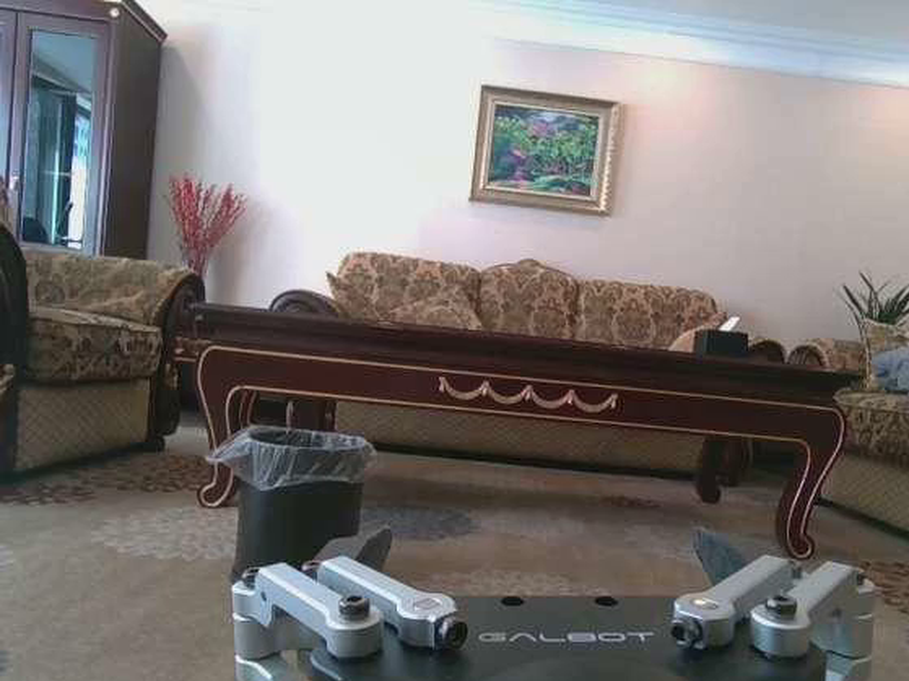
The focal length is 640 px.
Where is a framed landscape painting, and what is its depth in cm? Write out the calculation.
Pixel: (547, 147)
Opposite edges: (477, 142), (613, 158)
Apparent size = √((613 − 477)² + (158 − 142)²) = 137 px
Physical size ≈ 77.8 cm
Depth = focal length × physical size / apparent size = 640 × 77.8 / 137 = 363.4 cm
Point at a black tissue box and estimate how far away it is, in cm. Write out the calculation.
Pixel: (735, 342)
Opposite edges: (695, 343), (748, 343)
Apparent size = 748 − 695 = 53 px
Physical size ≈ 14.8 cm
Depth = focal length × physical size / apparent size = 640 × 14.8 / 53 = 178.7 cm
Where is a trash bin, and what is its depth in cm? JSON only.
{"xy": [301, 478], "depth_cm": 105.4}
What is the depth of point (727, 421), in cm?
163.8
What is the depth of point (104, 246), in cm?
314.7
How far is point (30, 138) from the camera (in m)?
3.144
